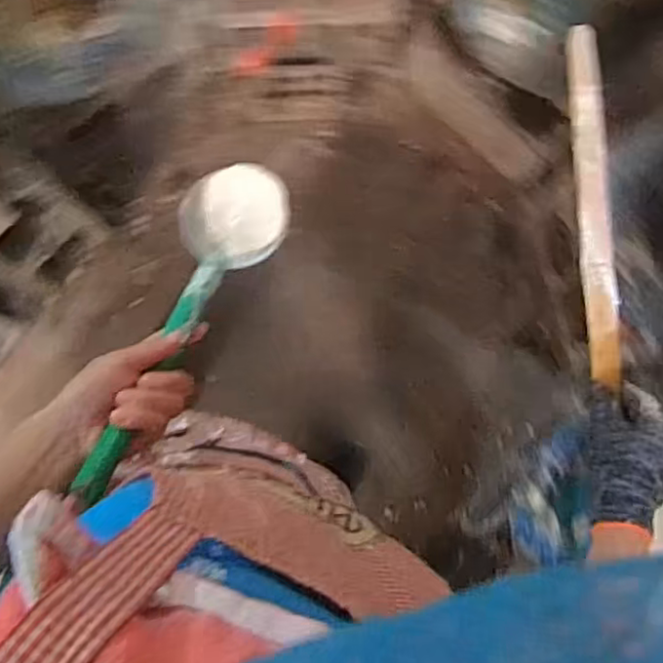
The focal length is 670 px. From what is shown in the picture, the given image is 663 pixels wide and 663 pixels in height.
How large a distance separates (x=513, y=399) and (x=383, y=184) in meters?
0.553

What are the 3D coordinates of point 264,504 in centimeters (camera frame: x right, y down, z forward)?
(-3.8, 9.8, 38.0)

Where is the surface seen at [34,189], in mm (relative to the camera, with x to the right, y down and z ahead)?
(-535, -256, 1204)

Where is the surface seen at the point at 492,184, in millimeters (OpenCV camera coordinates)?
(373, -340, 1546)

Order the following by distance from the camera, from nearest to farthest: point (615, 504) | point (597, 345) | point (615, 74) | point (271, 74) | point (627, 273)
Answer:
point (615, 504)
point (597, 345)
point (627, 273)
point (615, 74)
point (271, 74)

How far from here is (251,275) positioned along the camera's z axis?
1.480 metres

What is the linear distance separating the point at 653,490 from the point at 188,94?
1.202m

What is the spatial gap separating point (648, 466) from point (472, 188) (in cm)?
115.6

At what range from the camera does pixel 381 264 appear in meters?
1.525

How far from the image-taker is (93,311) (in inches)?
58.57

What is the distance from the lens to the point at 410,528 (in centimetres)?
144.8

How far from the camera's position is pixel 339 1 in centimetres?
135.6

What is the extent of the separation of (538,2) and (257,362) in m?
0.888

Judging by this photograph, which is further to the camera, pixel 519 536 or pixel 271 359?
pixel 271 359

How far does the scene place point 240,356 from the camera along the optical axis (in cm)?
148.1

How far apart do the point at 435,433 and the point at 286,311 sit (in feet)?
1.415

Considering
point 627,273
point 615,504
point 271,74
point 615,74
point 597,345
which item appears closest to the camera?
point 615,504

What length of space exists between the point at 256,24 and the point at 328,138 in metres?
0.273

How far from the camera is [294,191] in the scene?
1.520 m

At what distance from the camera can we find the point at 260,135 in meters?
1.477

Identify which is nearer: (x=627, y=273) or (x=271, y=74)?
(x=627, y=273)

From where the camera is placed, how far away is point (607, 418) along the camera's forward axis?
0.572 meters

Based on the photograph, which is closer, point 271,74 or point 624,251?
point 624,251
